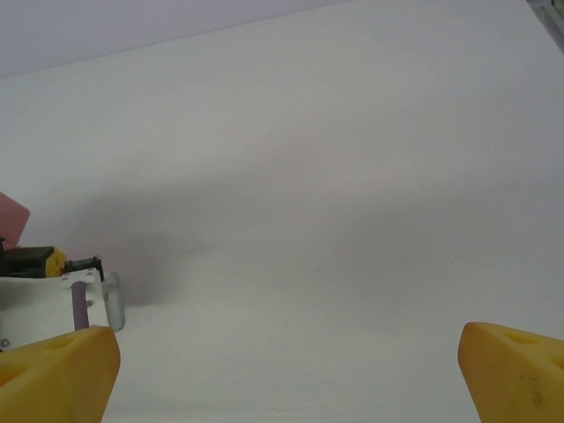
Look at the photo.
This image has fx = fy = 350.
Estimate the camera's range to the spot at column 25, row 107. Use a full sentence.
In camera coordinates, the spot at column 25, row 107 has a depth of 20.4 in.
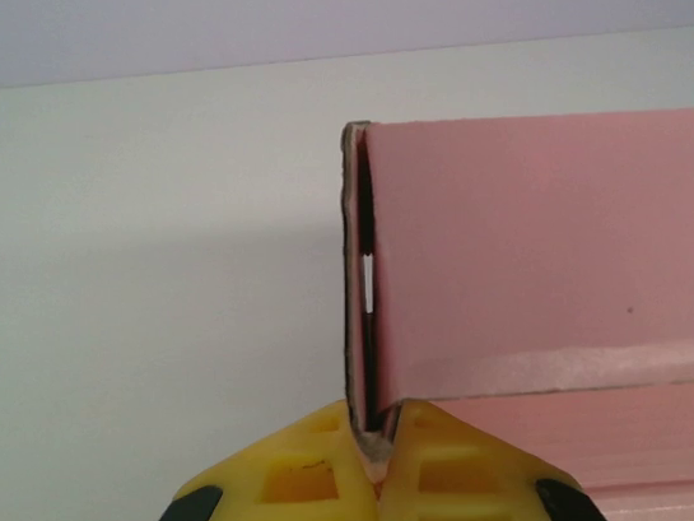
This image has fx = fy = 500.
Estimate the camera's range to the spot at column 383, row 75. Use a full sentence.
In camera coordinates, the spot at column 383, row 75 has a depth of 18.9 in.
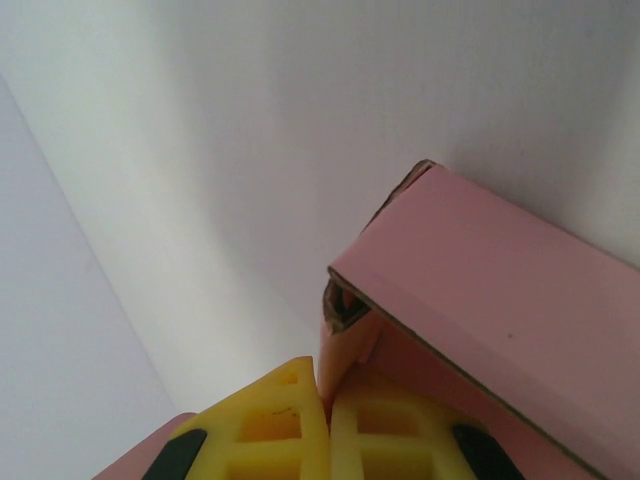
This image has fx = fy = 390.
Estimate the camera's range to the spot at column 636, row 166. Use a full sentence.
In camera coordinates, the spot at column 636, row 166 has a depth of 2.4 in.
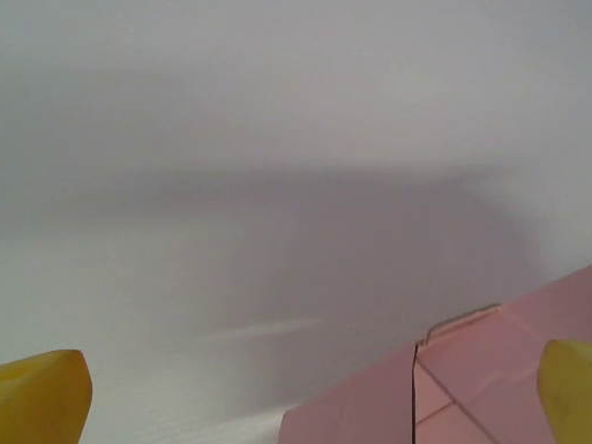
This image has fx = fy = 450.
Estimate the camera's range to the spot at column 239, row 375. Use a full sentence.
In camera coordinates, the spot at column 239, row 375 has a depth of 10.6 in.
